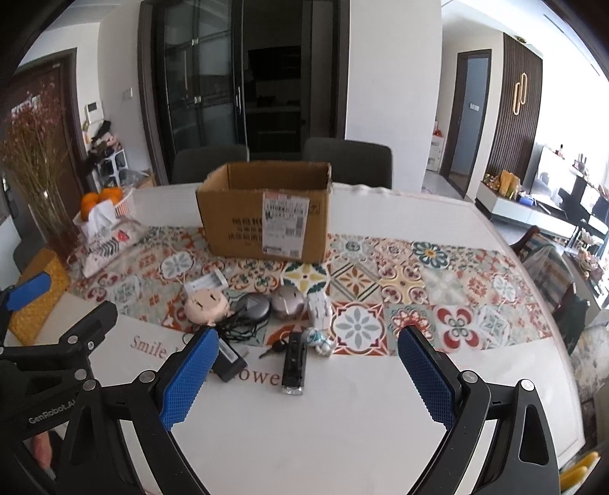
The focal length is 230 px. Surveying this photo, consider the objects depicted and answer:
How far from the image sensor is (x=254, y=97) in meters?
2.743

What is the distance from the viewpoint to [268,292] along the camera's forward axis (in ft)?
1.308

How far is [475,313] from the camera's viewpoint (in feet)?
1.162

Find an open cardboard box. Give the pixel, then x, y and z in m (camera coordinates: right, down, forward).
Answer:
[267, 211], at (-0.067, -0.083, 0.377)

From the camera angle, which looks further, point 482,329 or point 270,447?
point 482,329

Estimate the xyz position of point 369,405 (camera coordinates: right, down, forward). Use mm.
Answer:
(79, 184, 255)

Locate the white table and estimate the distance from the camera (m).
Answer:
(343,411), 0.250 m

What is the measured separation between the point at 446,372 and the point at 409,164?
66.62 inches

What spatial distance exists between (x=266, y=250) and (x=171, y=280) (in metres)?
0.207

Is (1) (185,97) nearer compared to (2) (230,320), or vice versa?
(2) (230,320)

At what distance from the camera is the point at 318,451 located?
0.694 ft

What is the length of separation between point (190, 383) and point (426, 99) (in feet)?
5.627

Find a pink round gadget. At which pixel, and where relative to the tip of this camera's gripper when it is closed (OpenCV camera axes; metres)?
[206, 303], offset (-0.157, 0.026, 0.202)

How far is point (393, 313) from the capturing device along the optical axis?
1.200 feet

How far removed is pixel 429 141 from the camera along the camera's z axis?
130.0 centimetres

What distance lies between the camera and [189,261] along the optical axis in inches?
17.98

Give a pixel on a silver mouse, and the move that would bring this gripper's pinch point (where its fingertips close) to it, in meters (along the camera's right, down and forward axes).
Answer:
(288,301), offset (-0.030, 0.022, 0.220)

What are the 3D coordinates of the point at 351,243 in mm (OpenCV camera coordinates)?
(95, -42, 508)

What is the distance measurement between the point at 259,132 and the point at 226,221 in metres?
3.336

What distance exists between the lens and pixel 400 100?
114.9cm

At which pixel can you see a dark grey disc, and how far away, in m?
(253, 305), 0.343 m
